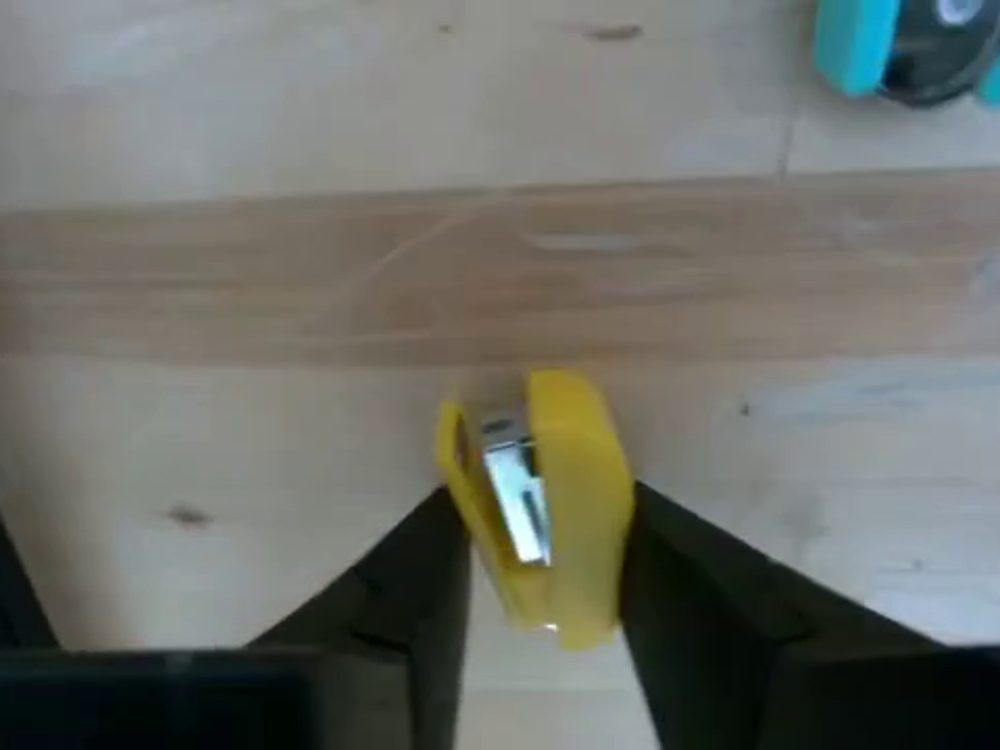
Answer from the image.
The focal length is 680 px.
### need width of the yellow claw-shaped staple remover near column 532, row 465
22 millimetres

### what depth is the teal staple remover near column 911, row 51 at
67 millimetres

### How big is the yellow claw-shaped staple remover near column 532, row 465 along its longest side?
34 millimetres

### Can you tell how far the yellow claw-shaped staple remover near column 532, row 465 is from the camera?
90 millimetres

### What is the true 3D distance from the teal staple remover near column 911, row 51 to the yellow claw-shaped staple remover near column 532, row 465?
61 millimetres

